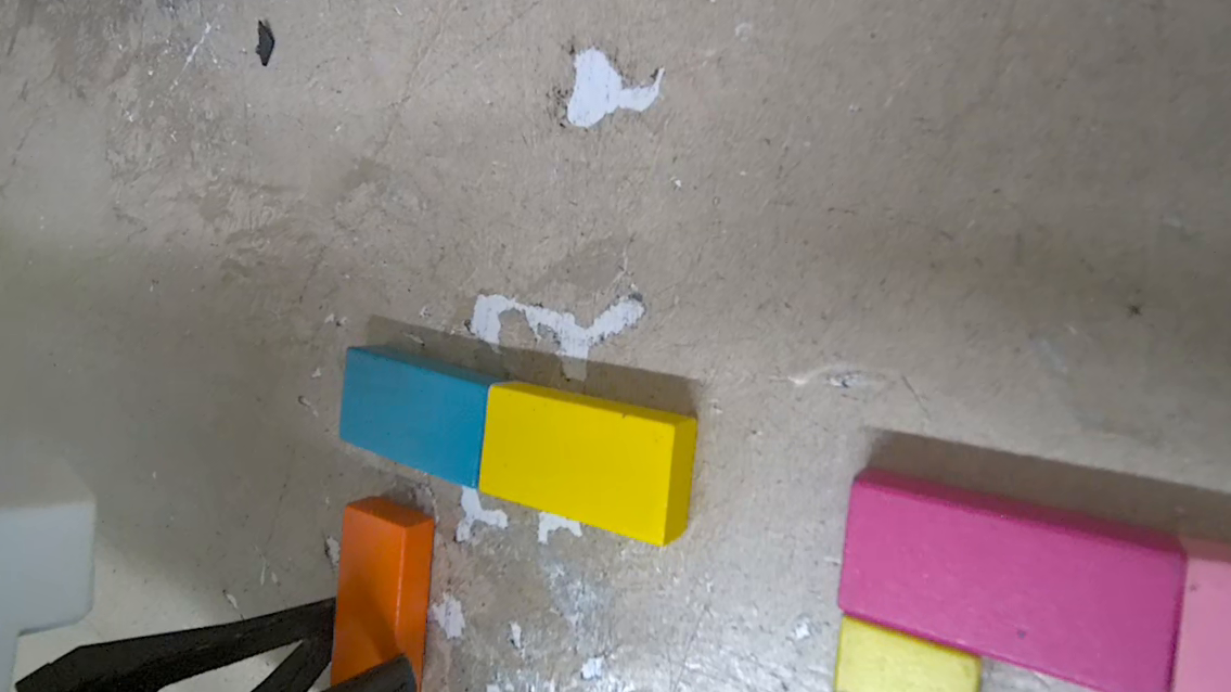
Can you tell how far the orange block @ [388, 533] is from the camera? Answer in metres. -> Approx. 0.234 m.
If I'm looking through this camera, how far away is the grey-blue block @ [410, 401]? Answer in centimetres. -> Approx. 22.7 cm.
